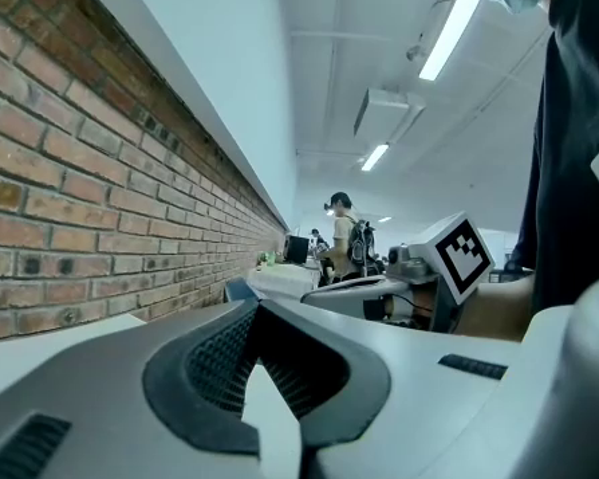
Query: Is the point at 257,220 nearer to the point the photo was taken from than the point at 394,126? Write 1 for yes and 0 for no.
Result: 1
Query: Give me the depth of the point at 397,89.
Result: about 223.2 centimetres
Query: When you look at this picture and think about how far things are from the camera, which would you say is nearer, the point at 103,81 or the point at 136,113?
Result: the point at 103,81
